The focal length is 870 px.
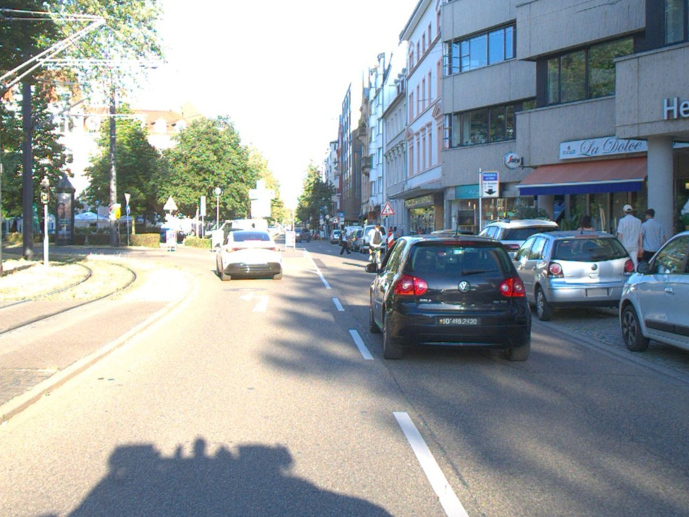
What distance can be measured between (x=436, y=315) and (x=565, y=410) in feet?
7.38

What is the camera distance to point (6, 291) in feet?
66.3

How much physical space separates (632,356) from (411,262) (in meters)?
3.42

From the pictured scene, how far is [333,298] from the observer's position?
1908 centimetres

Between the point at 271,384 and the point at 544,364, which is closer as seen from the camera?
the point at 271,384

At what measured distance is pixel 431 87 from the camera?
183 feet

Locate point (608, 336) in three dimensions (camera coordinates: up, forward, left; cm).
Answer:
(-107, 1287, -380)

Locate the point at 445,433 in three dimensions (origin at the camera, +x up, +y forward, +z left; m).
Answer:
(-1.30, 6.91, -0.79)

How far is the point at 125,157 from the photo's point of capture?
76.1 meters

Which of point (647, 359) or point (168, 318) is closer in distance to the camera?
point (647, 359)

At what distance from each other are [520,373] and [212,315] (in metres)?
7.28

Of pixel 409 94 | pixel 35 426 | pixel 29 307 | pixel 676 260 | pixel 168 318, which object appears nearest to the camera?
pixel 35 426

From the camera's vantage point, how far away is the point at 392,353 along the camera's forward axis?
1014 centimetres

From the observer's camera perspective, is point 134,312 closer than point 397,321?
No

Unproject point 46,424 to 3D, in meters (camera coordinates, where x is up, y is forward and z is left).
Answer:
(-1.26, 6.83, 2.37)

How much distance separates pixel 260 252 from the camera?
82.5ft

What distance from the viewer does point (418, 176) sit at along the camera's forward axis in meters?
61.8

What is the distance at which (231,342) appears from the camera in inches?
474

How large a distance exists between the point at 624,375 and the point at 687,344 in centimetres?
104

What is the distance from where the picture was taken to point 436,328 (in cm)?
968

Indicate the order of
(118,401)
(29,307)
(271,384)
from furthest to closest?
(29,307) > (271,384) > (118,401)

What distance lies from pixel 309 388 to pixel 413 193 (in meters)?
51.0

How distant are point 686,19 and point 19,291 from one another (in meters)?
17.5
